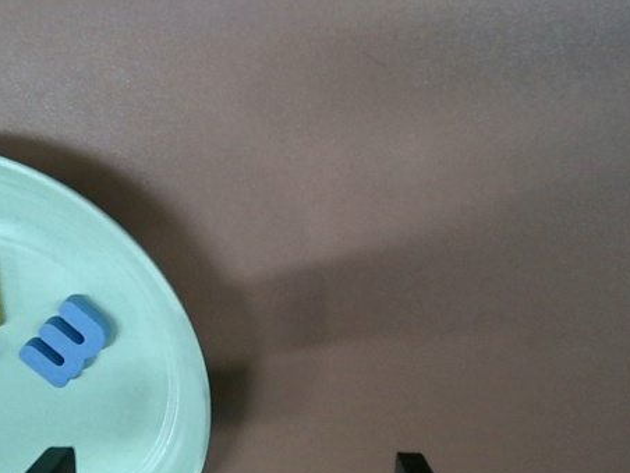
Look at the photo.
Query: What distance is pixel x=63, y=20 from the camera at in millimeters? No need to be exact. Format: JSON
Result: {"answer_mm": 193}
Query: The blue e-like letter @ x=66, y=341 is how far from the camera in millimeters? No need to be exact. Format: JSON
Result: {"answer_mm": 212}
Query: Which sits further from the lens, pixel x=574, y=429 or pixel x=197, y=87? Format: JSON
Result: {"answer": "pixel x=574, y=429"}
Query: Please determine how far apart pixel x=78, y=233 and the blue e-like letter @ x=66, y=341 are. (Unit: millimeters) No need to be exact. Format: JSON
Result: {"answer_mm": 46}
Query: Estimate, in the real 3D scene, the distance from pixel x=197, y=87 to pixel x=63, y=20. (Unit: millimeters) No need to be exact. Format: JSON
Result: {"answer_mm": 53}
Query: I want to know how far pixel x=172, y=402 is from the camera. (Unit: millimeters) No need to be exact. Format: JSON
Result: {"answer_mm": 222}
Query: Determine whether pixel x=78, y=233 is positioned at a distance of less than 300 mm from the camera. Format: JSON
Result: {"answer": true}
